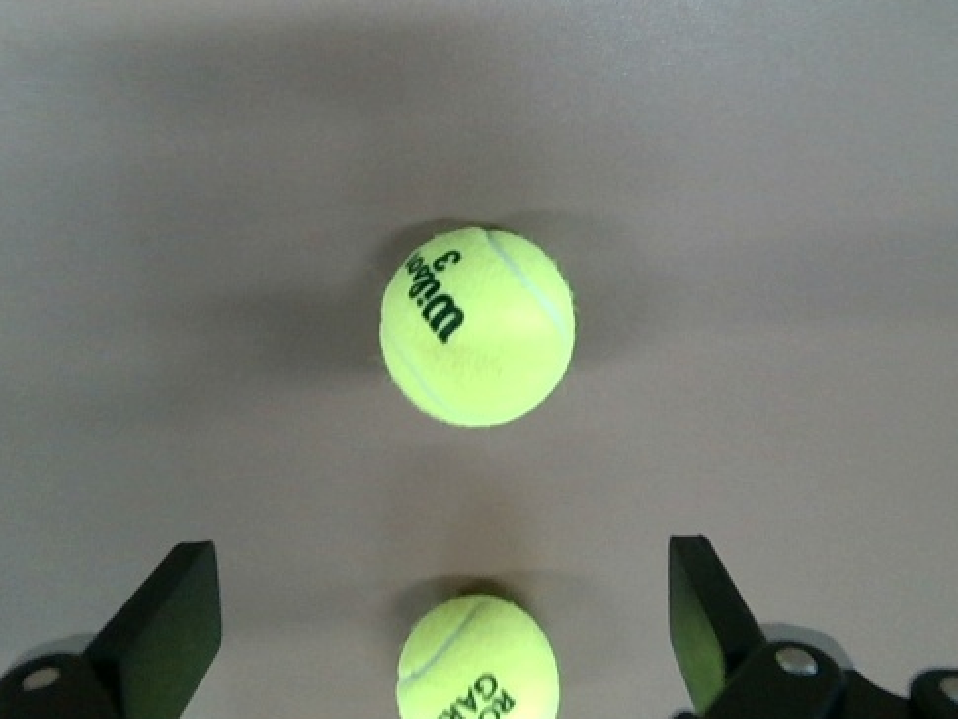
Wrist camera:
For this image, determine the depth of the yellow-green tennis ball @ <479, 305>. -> approx. 23.9 cm
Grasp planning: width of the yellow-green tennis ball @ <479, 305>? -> approx. 6.3 cm
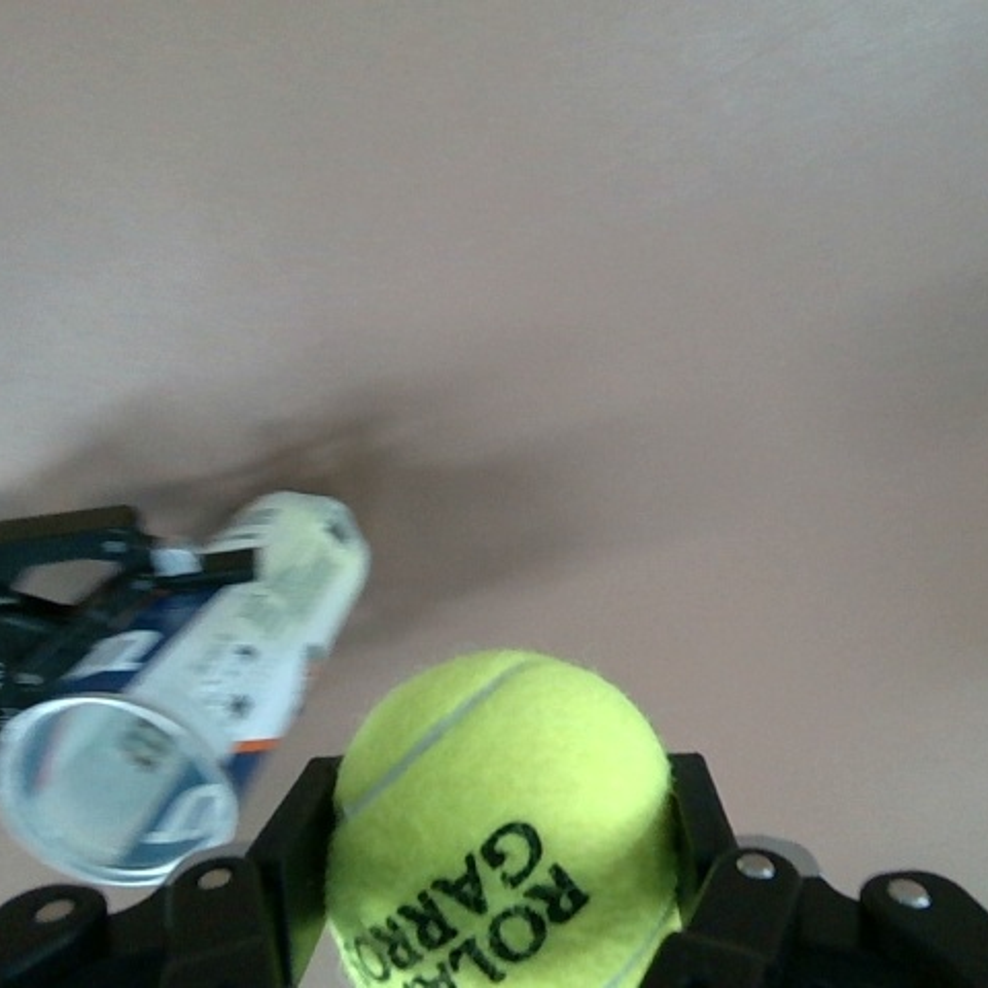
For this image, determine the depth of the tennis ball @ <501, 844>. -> approx. 12.0 cm
